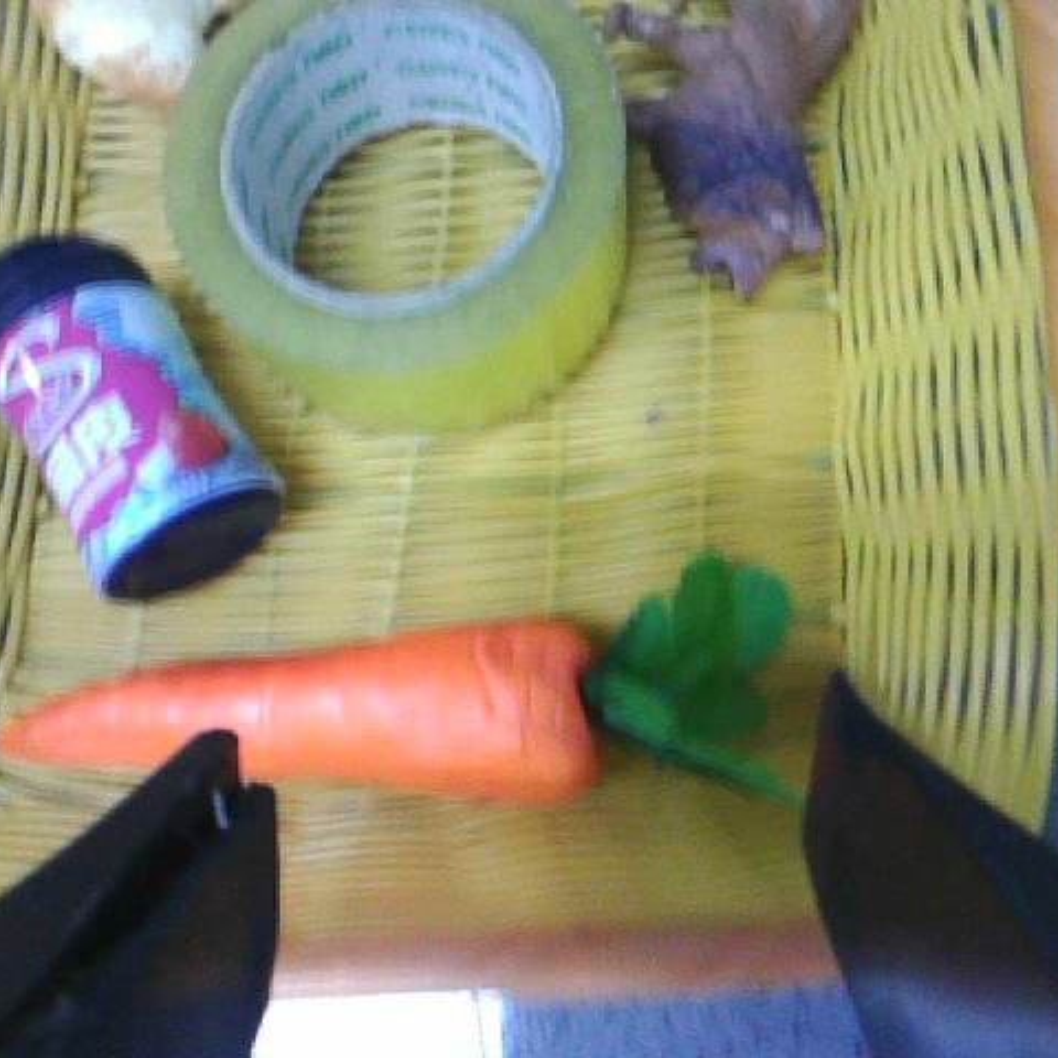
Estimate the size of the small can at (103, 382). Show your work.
Real size ≈ 8.9 cm
Opposite edges: (25, 243), (212, 573)
Size in the image = √((212 - 25)² + (573 - 243)²) = 379 px
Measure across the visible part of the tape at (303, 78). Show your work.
Real size ≈ 10.7 cm
Opposite edges: (170, 216), (624, 216)
Size in the image = 624 - 170 = 454 px
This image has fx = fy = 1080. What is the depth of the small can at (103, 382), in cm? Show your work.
Depth = focal length · real size / size in the image = 1080 · 8.9 / 379 = 25.4 cm
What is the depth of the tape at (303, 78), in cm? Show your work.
Depth = focal length · real size / size in the image = 1080 · 10.7 / 454 = 25.5 cm
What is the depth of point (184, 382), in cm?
26.0
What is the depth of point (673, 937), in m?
0.209
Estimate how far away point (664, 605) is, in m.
0.249
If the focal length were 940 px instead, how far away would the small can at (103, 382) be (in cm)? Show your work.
Depth = focal length · real size / size in the image = 940 · 8.9 / 379 = 22.1 cm
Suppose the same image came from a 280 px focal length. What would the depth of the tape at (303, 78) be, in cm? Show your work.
Depth = focal length · real size / size in the image = 280 · 10.7 / 454 = 6.6 cm
